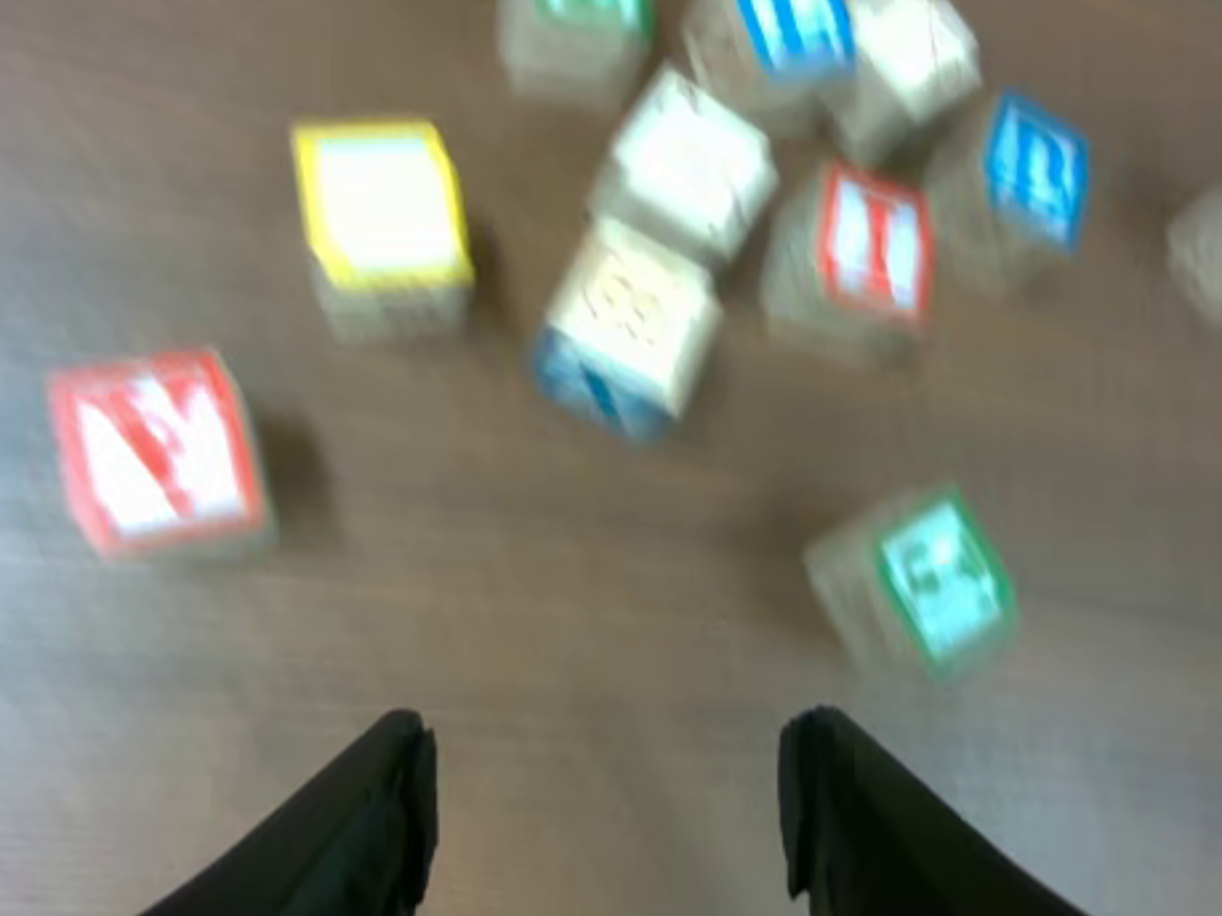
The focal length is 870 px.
Would you mind estimating how wide the red-faced cube at (847, 275) is? (Unit: millimeters) 40
Depth of the red-faced cube at (847, 275) from the viewer? (Unit: millimeters) 209
